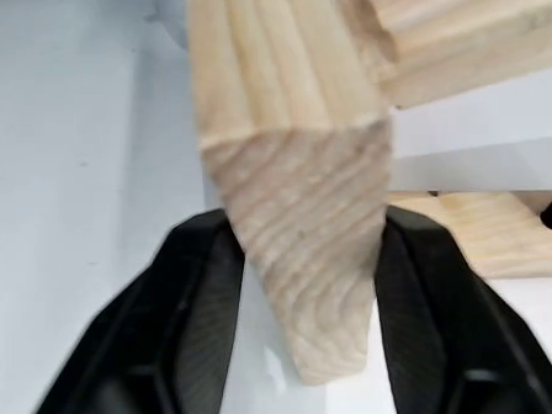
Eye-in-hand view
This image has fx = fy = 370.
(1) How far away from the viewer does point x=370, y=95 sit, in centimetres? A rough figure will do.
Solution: About 6 cm
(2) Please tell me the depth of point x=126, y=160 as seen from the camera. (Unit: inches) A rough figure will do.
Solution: About 9 in
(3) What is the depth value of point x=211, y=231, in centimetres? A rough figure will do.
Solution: About 8 cm
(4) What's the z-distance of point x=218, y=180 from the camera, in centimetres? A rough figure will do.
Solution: About 7 cm
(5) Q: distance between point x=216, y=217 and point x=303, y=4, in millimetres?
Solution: About 48 mm
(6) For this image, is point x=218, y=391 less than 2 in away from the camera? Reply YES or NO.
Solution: NO
